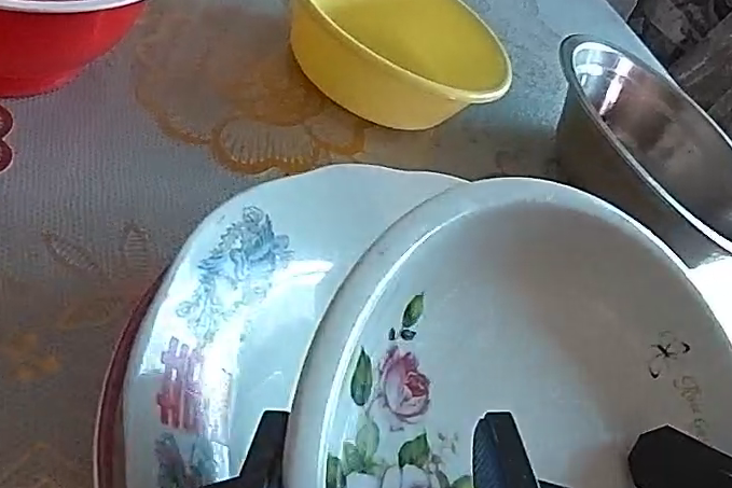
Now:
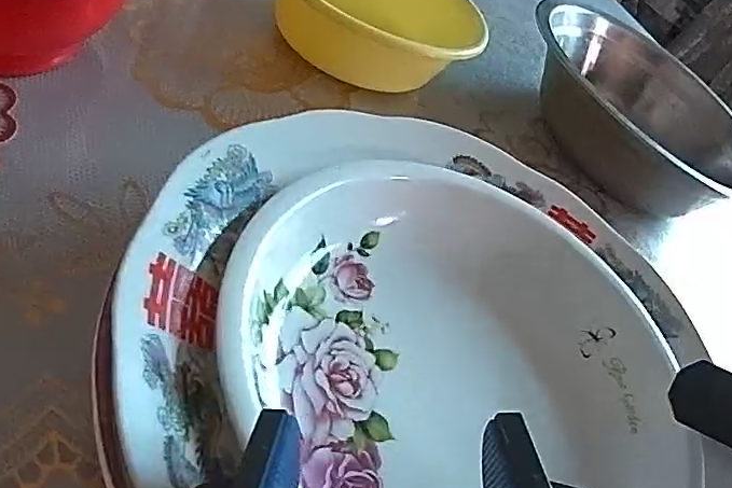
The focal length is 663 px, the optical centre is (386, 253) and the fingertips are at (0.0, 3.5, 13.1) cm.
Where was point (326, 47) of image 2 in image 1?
[343, 80]
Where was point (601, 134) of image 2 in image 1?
[616, 183]
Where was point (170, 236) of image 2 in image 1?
[184, 317]
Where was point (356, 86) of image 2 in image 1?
[371, 122]
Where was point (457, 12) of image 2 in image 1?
[480, 48]
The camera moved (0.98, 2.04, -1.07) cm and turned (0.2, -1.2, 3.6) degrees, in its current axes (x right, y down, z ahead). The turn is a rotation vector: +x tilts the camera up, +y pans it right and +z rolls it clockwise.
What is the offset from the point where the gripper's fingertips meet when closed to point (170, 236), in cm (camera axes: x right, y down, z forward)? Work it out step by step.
In image 1: (184, 317)
Lens distortion: small
Corrected for the turn = (184, 317) rotated by (-0.2, 1.2, -3.6) degrees = (203, 331)
Shift in y = 331 - 236 = 95 px
Pixels from centre = 331 - 253 = 78 px
Depth = (focal length * move down - pixels from centre * move ahead) / shift = (663 * 2.04 - 78 * (-1.07)) / 95 = (1352.52 - (-83.46)) / 95 = 1435.98 / 95 = 15.1 cm
Right of the camera ~ -5.1 cm
Down from the camera ~ -0.4 cm
Offset = (right, down, depth) - fingertips = (-5.1, -0.4, 15.1) - (0.0, 3.5, 13.1) = (-5.1, -3.9, 2.0) cm
Between the fingers? no
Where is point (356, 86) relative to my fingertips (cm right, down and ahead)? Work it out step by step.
In image 1: (371, 122)
Lens distortion: small
Corrected for the turn = (371, 122) rotated by (-0.2, 1.2, -3.6) degrees = (377, 125)
Shift in y = 125 - 86 = 39 px
Pixels from centre = 125 - 253 = -128 px
Depth = (focal length * move down - pixels from centre * move ahead) / shift = (663 * 2.04 - (-128) * (-1.07)) / 39 = (1352.52 - 136.96) / 39 = 1215.56 / 39 = 31.2 cm
Right of the camera ~ -1.5 cm
Down from the camera ~ -8.1 cm
Offset = (right, down, depth) - fingertips = (-1.5, -8.1, 31.2) - (0.0, 3.5, 13.1) = (-1.5, -11.6, 18.1) cm
Between the fingers? no
